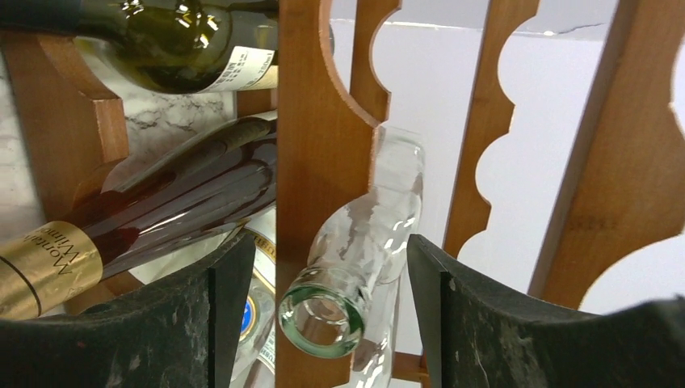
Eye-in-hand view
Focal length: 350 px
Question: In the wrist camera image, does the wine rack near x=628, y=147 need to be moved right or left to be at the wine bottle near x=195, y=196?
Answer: left

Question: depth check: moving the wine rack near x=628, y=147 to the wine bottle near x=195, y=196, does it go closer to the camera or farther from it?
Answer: farther

